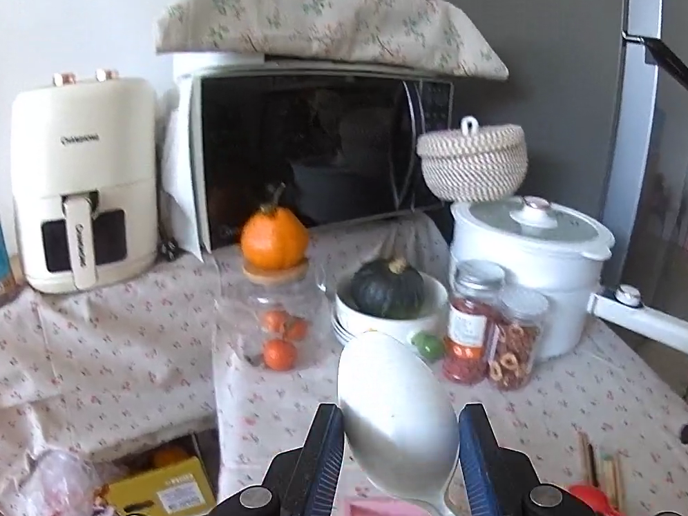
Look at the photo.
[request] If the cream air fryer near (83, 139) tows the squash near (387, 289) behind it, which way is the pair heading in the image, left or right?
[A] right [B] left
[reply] B
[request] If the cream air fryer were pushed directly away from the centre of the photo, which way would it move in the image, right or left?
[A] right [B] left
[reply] B
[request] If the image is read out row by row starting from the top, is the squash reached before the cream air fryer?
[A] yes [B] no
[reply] B
